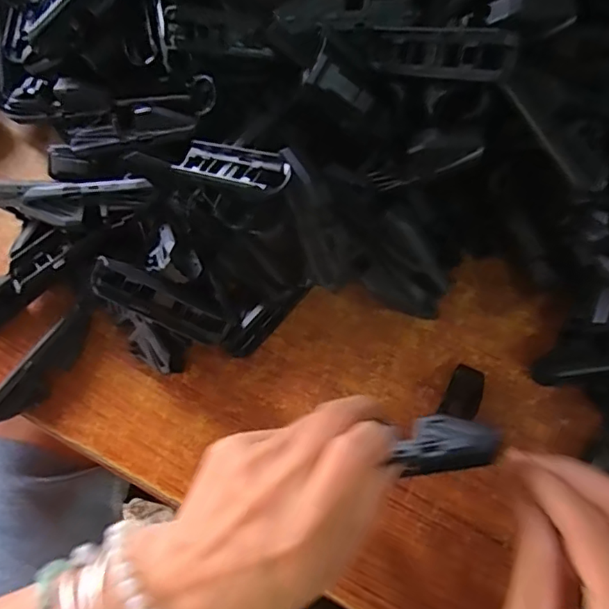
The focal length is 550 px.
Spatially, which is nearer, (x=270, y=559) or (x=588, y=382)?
(x=270, y=559)

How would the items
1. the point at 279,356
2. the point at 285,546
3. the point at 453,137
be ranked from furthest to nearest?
the point at 279,356 > the point at 453,137 > the point at 285,546

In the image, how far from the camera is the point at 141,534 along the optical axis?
23.9 centimetres

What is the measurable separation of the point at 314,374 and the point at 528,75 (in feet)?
0.61

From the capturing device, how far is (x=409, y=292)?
291 mm

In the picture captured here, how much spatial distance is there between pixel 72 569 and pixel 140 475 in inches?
2.45

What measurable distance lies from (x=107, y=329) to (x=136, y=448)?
0.07 m

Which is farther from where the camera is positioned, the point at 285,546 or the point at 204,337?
the point at 204,337

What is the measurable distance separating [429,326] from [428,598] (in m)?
0.14

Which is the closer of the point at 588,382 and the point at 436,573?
the point at 436,573

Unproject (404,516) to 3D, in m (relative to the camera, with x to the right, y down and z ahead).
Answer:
(0.052, 0.110, 0.286)

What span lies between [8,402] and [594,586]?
0.28 metres

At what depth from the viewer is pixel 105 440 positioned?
30.3 centimetres

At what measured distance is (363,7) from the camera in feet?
0.90

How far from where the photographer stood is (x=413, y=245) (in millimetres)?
279

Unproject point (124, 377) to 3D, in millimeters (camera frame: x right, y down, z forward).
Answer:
(-103, 42, 316)

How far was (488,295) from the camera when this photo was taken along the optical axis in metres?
0.33

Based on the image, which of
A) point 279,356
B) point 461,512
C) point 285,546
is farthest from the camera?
point 279,356

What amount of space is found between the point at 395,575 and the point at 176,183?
0.772 feet

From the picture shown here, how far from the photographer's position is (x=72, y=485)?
0.38 meters

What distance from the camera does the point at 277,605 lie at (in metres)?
0.20

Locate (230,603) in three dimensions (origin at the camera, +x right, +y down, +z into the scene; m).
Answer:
(-0.028, 0.112, 0.206)

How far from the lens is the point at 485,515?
0.29 metres
